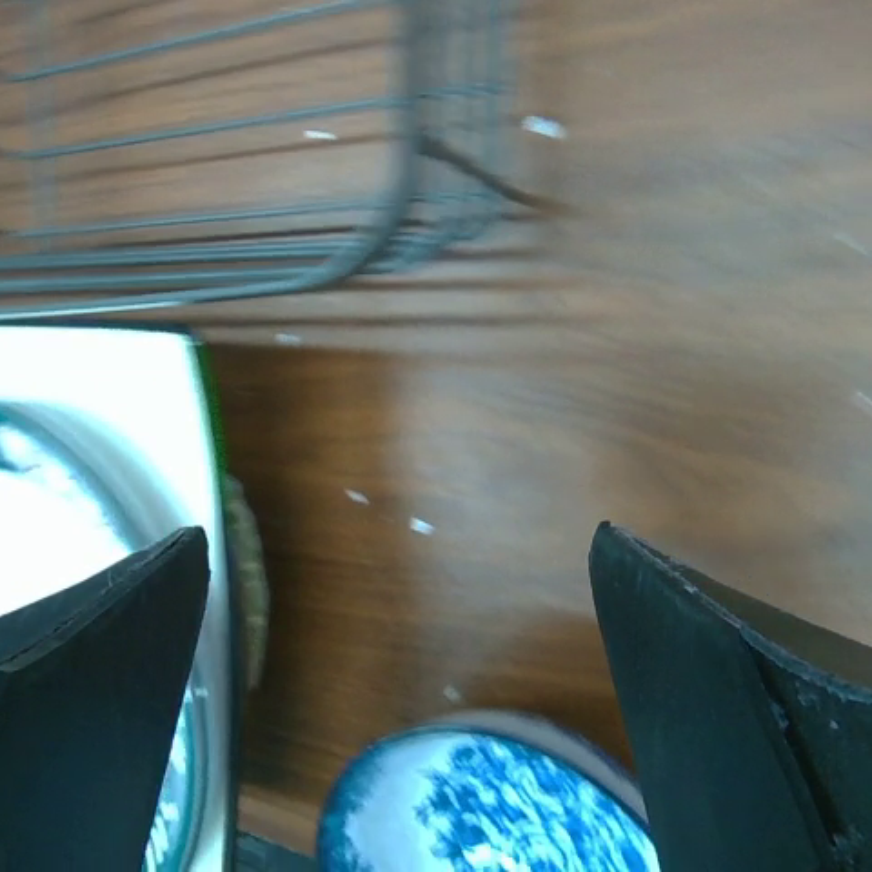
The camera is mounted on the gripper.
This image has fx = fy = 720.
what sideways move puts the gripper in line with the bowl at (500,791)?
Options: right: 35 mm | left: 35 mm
right: 35 mm
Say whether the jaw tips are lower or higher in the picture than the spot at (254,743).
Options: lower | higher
higher
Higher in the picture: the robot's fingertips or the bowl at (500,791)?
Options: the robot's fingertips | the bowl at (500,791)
the robot's fingertips
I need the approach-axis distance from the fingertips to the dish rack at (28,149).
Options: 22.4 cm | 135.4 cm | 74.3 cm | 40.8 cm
22.4 cm
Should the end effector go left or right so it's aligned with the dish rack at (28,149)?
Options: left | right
left
